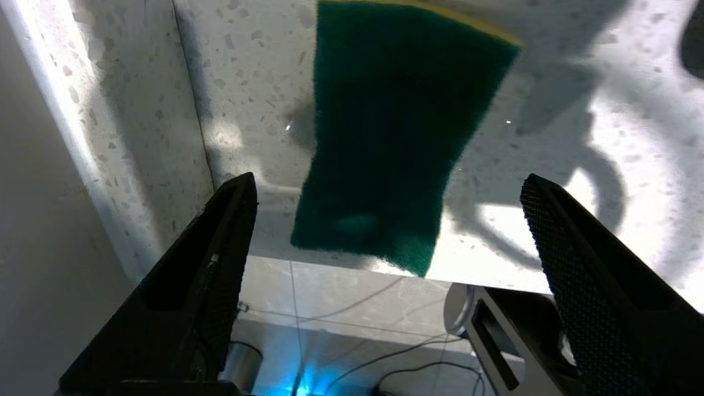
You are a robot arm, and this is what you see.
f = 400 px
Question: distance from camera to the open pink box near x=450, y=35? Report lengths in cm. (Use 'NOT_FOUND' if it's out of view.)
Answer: NOT_FOUND

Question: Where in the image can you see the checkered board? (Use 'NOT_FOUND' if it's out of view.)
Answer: NOT_FOUND

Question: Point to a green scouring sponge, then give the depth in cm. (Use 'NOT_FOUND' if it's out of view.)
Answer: x=387, y=122, 12.9 centimeters

